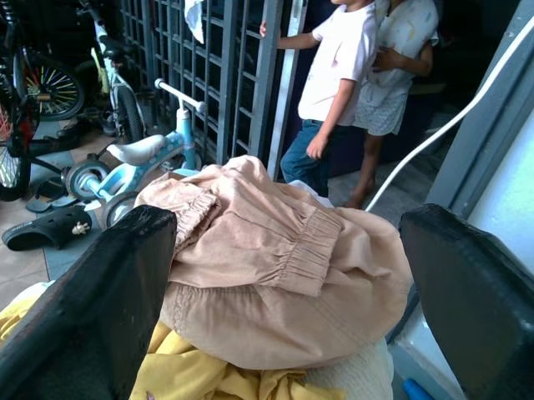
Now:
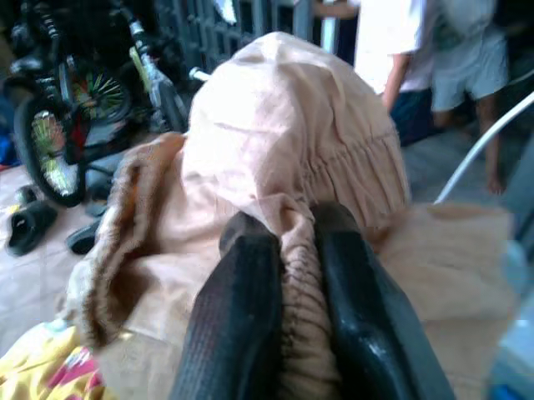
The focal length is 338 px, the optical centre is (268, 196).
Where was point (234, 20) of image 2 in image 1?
[201, 41]
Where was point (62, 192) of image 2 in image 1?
[3, 185]
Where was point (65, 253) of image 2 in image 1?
[1, 248]
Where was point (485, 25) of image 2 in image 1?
[412, 81]
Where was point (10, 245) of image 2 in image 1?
out of view
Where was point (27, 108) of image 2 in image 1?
out of view
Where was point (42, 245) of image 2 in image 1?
out of view
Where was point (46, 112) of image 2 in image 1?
out of view
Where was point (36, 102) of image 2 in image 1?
out of view
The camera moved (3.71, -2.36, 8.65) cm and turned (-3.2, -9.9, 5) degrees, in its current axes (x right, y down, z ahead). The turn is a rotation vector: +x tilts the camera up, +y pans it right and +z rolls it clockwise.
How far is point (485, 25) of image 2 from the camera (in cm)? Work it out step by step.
Same point in image 1: (412, 81)
Lens distortion: small
Corrected for the turn = (412, 81) rotated by (3.2, 9.9, -5) degrees = (478, 31)
Shift in x = 478 - 485 = -7 px, too small to triangulate
Depth by eye ≈ 99.6 cm
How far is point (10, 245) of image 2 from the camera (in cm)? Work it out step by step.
Same point in image 1: out of view, so can't triangulate
Depth by eye ≈ 119.3 cm
